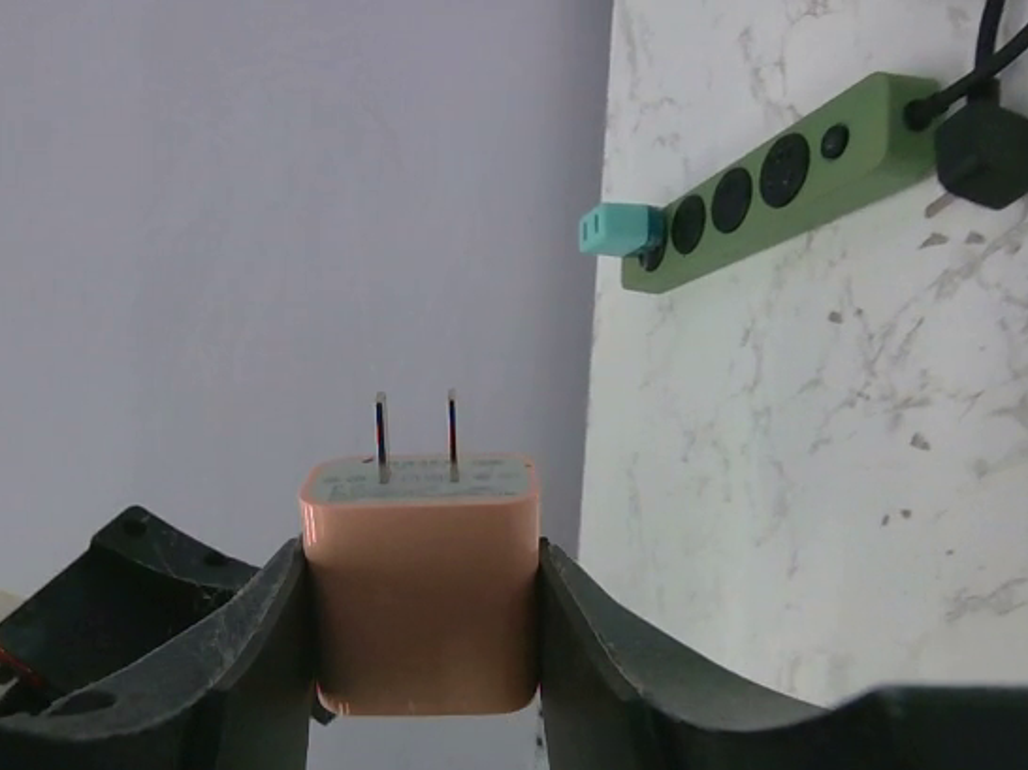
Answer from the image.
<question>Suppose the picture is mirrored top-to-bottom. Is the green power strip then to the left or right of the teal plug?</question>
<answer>Right</answer>
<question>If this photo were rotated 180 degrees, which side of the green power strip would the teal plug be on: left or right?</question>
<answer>Right</answer>
